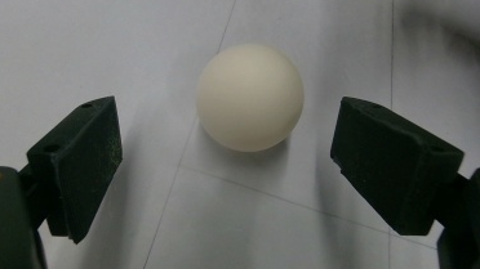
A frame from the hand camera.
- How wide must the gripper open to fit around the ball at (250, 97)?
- 3.7cm wide.
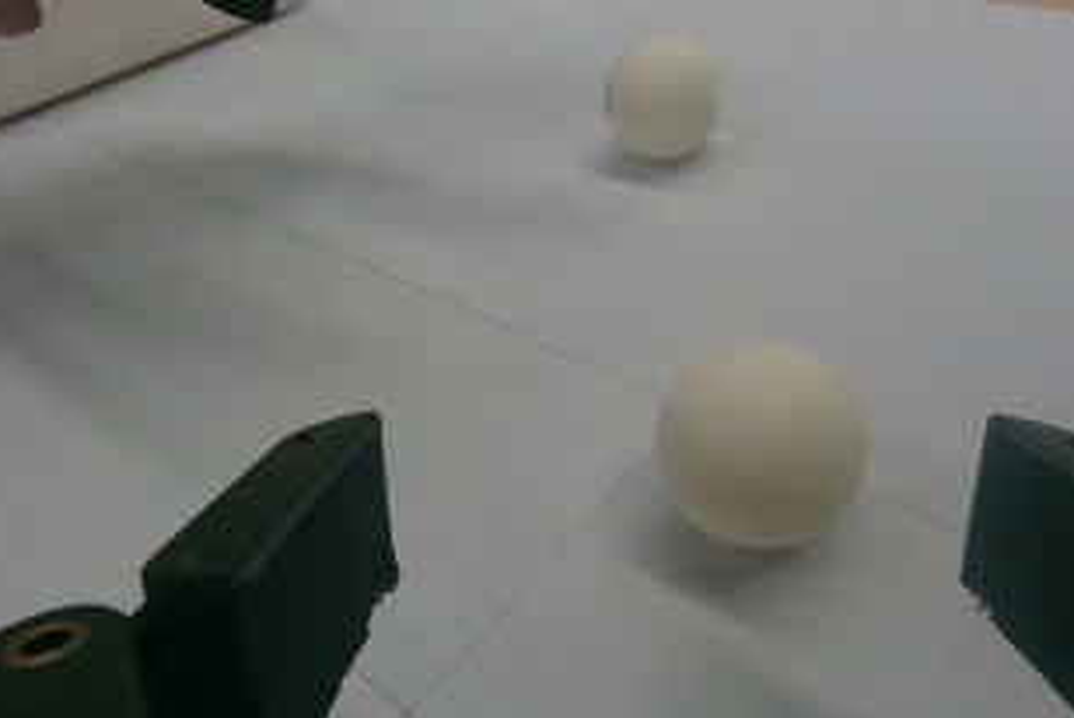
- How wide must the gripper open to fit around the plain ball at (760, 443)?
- 3.8cm wide.
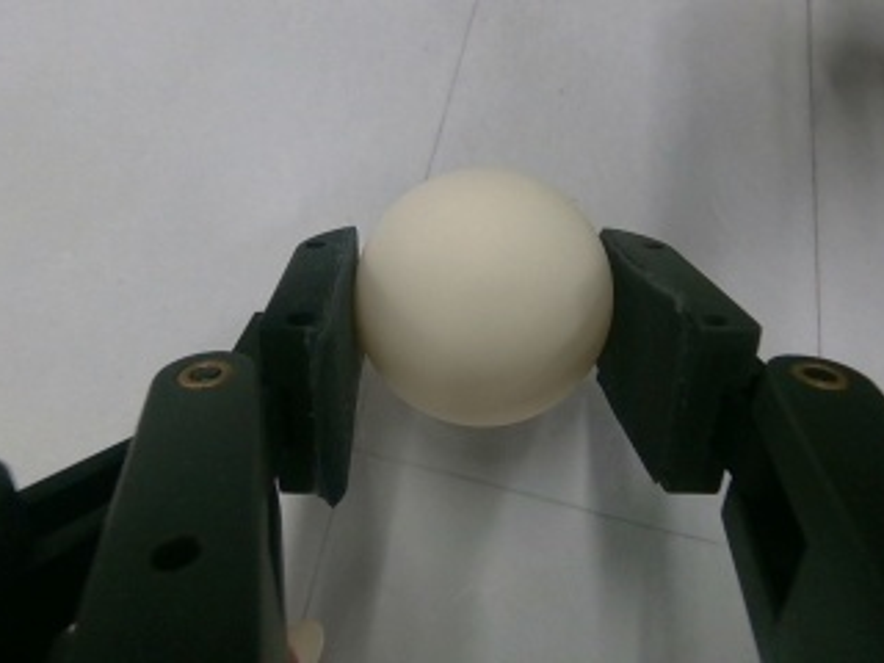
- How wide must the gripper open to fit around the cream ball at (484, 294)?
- 3.3cm wide.
